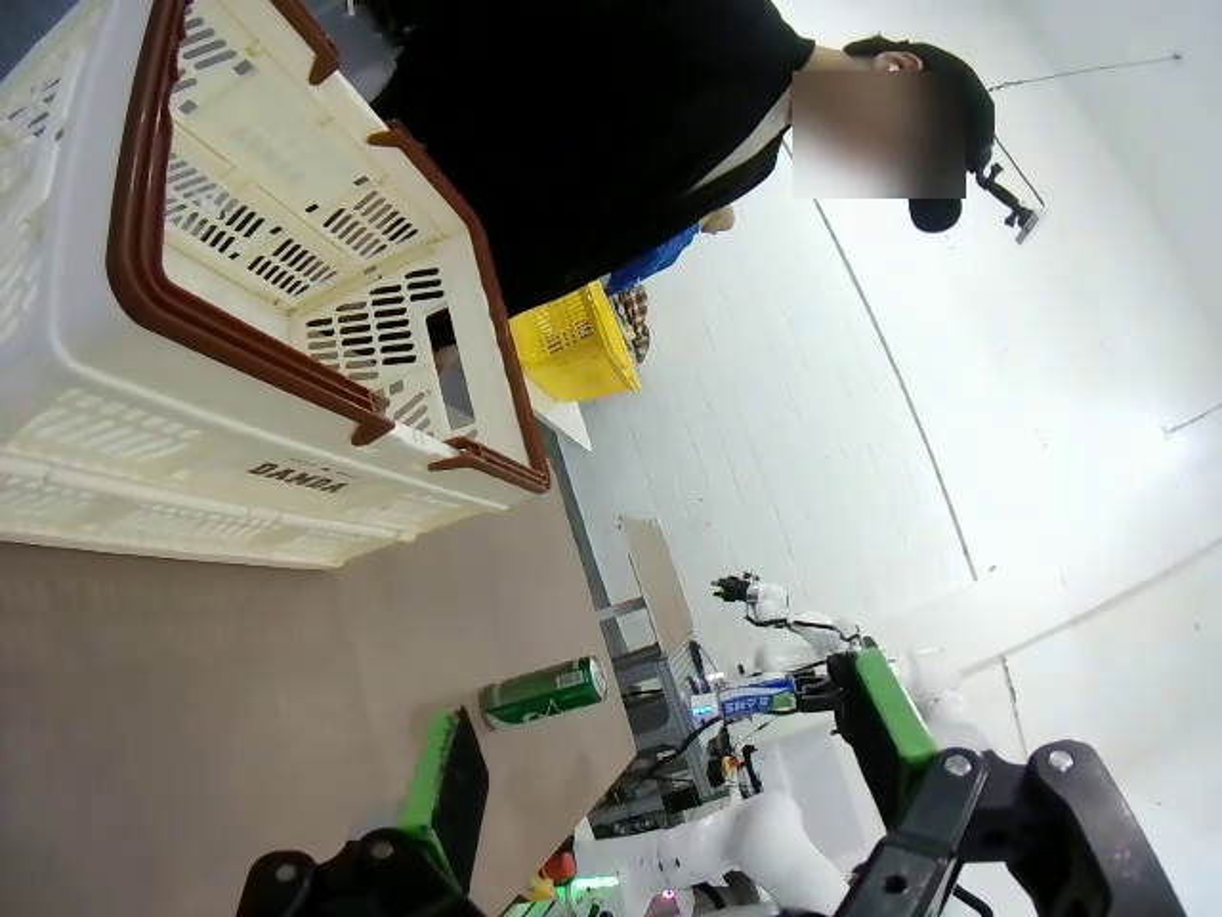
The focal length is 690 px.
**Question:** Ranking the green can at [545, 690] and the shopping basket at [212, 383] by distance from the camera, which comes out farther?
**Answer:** the green can

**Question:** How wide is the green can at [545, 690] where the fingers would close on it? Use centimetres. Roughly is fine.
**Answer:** 5 cm

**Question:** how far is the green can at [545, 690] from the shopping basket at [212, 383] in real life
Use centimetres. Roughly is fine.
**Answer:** 55 cm

